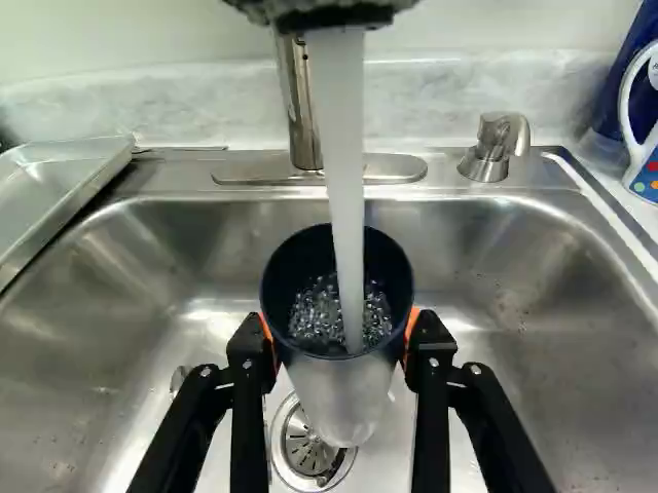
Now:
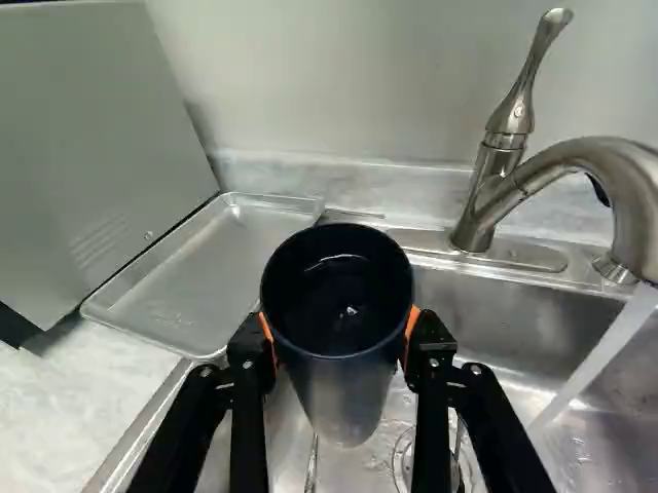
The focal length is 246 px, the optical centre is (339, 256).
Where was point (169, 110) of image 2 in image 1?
out of view
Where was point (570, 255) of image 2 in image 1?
[435, 160]
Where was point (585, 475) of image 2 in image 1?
hidden
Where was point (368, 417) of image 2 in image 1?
moved
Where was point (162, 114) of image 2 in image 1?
out of view
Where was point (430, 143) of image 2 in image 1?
[249, 29]
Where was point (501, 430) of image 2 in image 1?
on the gripper
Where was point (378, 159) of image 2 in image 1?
[192, 64]
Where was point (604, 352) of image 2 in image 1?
[345, 255]
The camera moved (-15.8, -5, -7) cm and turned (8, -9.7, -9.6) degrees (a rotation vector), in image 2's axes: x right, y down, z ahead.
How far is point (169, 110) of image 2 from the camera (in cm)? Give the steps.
Match in image 1: out of view, so can't triangulate
Estimated depth ≈ 37.9 cm
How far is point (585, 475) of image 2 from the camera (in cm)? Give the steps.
Match in image 1: hidden, so can't triangulate
Estimated depth ≈ 32.2 cm
